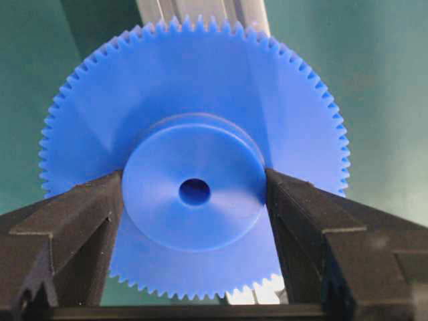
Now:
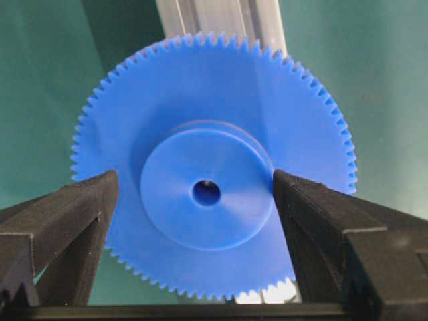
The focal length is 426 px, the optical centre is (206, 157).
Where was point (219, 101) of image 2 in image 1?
[192, 94]
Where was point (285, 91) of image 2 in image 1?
[265, 80]
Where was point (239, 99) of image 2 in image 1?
[213, 91]
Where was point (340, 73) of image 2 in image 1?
[328, 56]
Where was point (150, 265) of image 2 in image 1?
[126, 272]
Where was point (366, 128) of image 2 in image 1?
[358, 115]
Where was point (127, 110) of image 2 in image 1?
[91, 106]
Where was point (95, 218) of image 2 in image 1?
on the gripper
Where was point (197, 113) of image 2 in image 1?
[168, 107]
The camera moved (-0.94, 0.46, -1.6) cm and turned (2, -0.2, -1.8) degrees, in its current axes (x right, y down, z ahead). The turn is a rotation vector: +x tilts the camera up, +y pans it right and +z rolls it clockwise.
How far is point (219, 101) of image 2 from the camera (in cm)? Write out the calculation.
In image 1: (192, 94)
Lens distortion: small
Corrected for the turn = (192, 94) rotated by (-2, 0.2, 1.8) degrees = (195, 109)
Parallax in x = 195 - 219 = -24 px
Pixels from centre = 195 - 206 = -11 px
Depth = (focal length · move right - pixels from centre · move ahead) / parallax = (426 · (-0.94) - (-11) · (-1.6)) / (-24) = (-400.44 - 17.6) / (-24) = -418.04 / (-24) = 17.4 cm
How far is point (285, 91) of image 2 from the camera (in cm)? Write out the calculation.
In image 1: (265, 80)
Lens distortion: small
Corrected for the turn = (265, 80) rotated by (-2, 0.2, 1.8) degrees = (268, 97)
Parallax in x = 268 - 285 = -17 px
Pixels from centre = 268 - 206 = 62 px
Depth = (focal length · move right - pixels from centre · move ahead) / parallax = (426 · (-0.94) - 62 · (-1.6)) / (-17) = (-400.44 - (-99.2)) / (-17) = -301.24 / (-17) = 17.7 cm
